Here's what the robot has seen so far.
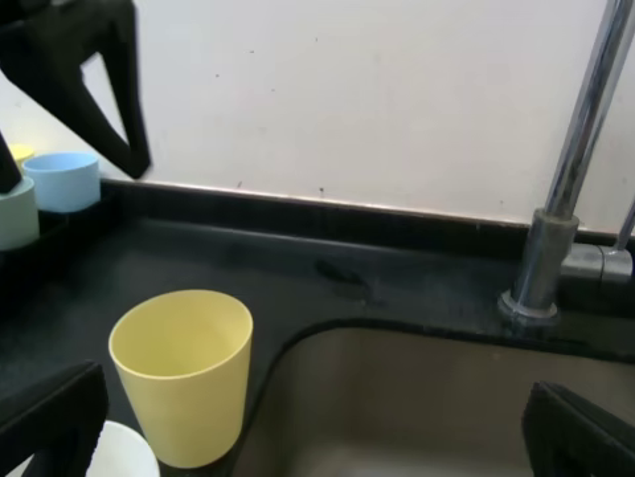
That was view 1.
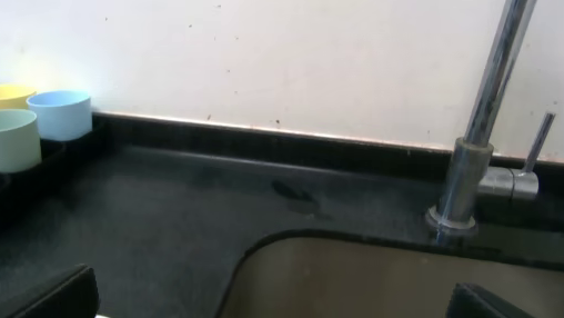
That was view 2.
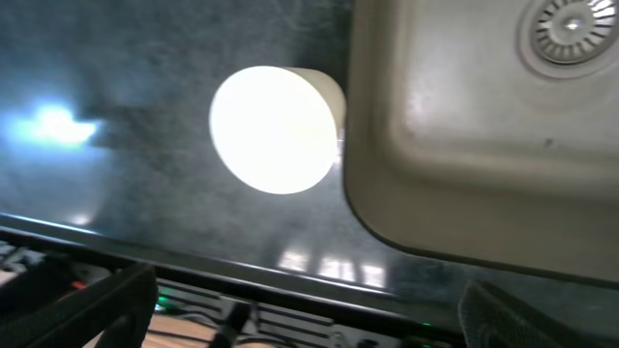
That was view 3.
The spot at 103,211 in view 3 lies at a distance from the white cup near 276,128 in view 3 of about 312 millimetres.
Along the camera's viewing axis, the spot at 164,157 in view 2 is 520 millimetres out.
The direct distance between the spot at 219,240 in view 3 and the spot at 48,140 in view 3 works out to 221 millimetres.
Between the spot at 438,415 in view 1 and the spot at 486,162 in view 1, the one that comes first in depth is the spot at 438,415 in view 1.
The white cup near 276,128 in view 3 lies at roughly 176 millimetres from the camera.
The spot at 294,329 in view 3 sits 368 millimetres from the camera.
